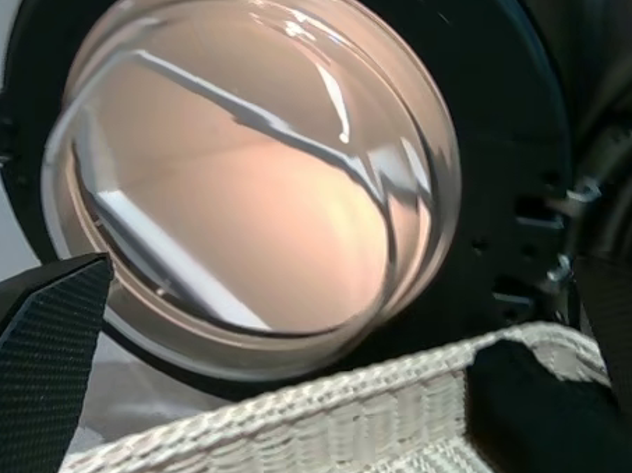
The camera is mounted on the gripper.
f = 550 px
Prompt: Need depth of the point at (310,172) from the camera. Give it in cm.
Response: 33.8 centimeters

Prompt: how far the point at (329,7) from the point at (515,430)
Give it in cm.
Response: 28.1 centimeters

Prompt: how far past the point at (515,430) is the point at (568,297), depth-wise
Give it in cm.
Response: 7.8 centimeters

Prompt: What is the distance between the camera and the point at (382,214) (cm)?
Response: 34.7 centimeters

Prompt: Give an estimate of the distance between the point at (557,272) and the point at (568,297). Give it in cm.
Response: 3.6 centimeters

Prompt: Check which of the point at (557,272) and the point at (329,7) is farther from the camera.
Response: the point at (557,272)

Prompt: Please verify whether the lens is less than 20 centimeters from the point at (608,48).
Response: nope

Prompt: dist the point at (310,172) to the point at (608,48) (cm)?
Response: 19.8 centimeters

